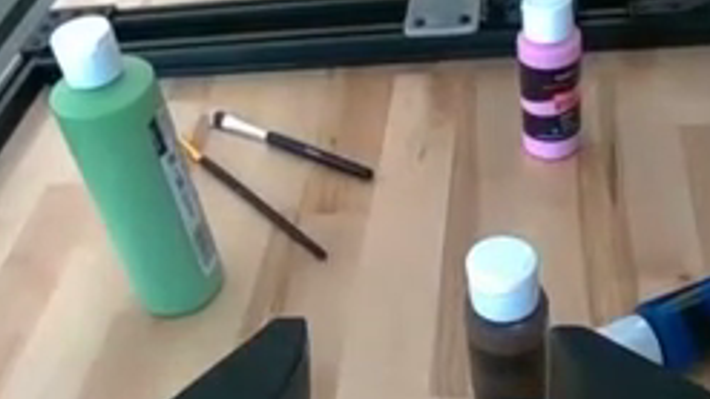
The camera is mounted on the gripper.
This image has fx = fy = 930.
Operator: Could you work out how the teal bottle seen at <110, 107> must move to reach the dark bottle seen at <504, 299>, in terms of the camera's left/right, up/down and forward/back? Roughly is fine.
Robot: right 164 millimetres, down 78 millimetres, back 62 millimetres
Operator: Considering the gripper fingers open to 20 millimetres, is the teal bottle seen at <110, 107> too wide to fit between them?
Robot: yep
